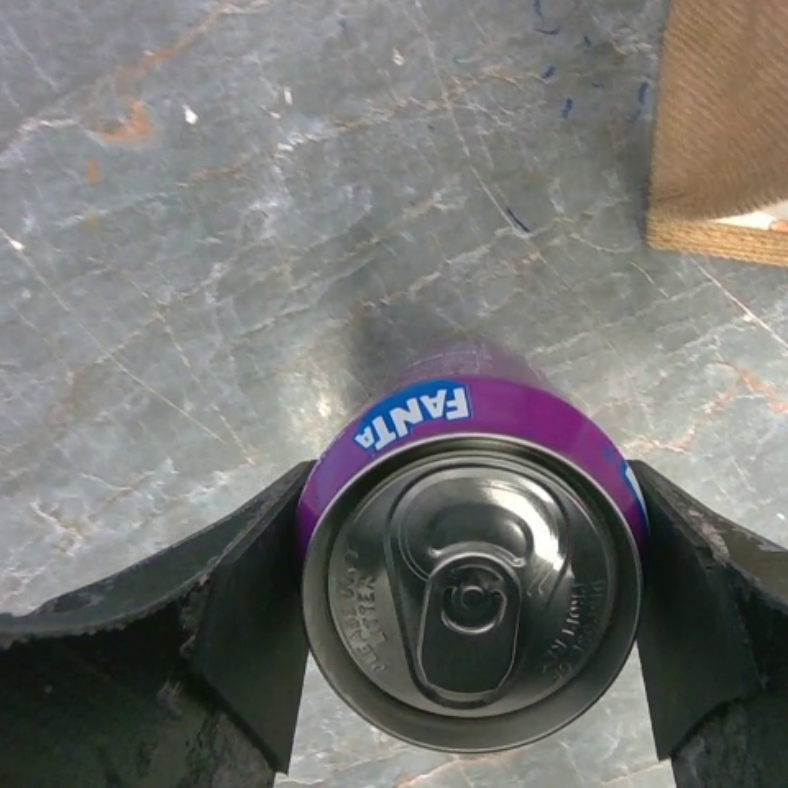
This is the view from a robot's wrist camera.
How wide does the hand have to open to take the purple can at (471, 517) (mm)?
The true width of the purple can at (471, 517) is 61 millimeters.
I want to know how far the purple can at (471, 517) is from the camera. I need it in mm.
The depth of the purple can at (471, 517) is 100 millimeters.
